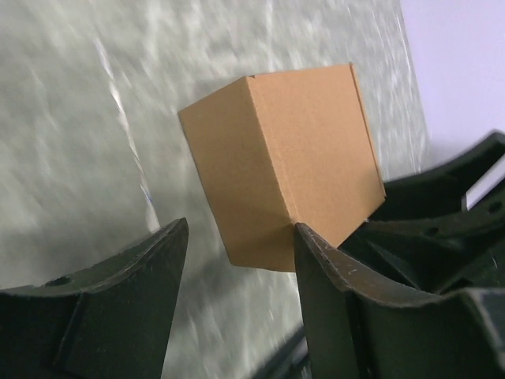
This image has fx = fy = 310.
Q: Distance of the cardboard seen at (281, 145) from the gripper fingertips? A rough figure will do.
A: I estimate 5 centimetres.
